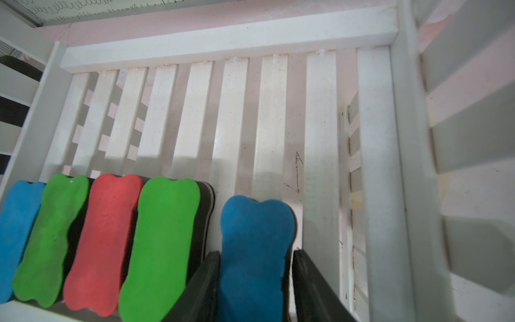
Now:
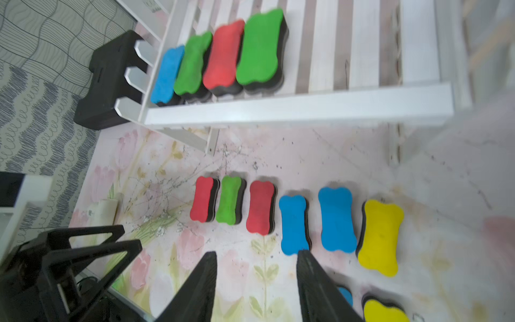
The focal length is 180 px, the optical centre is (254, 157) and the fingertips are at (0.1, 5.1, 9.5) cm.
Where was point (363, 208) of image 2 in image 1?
out of view
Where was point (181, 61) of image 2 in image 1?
[33, 222]
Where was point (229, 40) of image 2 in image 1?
[114, 215]
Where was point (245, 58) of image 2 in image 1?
[136, 274]
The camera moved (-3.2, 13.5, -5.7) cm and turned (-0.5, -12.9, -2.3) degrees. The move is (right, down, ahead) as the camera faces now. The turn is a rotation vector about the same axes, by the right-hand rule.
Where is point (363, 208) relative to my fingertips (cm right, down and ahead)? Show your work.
Same point in image 1: out of view, so can't triangulate
Estimated depth ≈ 21.3 cm
Right of the camera ≈ 12.9 cm
Down from the camera ≈ 5.6 cm
From the fingertips = (right, down, depth) - fingertips = (12.9, 5.6, 21.3) - (0.1, 5.1, 9.5) = (12.8, 0.5, 11.8) cm
Between the fingers? no
